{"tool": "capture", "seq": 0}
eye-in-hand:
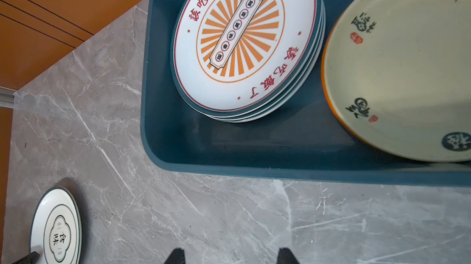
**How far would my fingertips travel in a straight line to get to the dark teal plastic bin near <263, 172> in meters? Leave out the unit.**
0.085

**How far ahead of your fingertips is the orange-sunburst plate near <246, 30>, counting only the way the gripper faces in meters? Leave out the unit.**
0.199

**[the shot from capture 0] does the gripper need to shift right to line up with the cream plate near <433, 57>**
yes

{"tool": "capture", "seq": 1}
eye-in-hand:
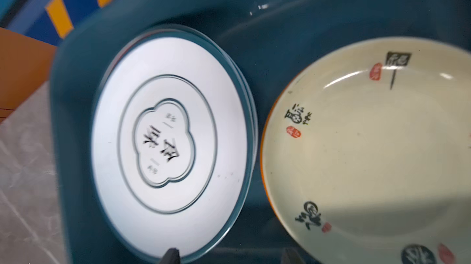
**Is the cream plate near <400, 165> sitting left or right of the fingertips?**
right

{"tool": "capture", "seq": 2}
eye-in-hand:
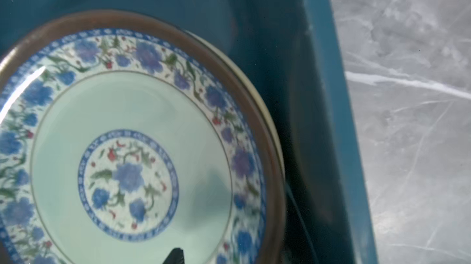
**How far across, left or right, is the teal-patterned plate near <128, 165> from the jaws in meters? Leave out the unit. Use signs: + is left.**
+0.049

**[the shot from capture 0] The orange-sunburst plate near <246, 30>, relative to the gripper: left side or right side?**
right

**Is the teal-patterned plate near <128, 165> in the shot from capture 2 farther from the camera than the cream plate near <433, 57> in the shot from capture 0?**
no

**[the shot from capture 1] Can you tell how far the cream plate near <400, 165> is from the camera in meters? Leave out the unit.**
0.151

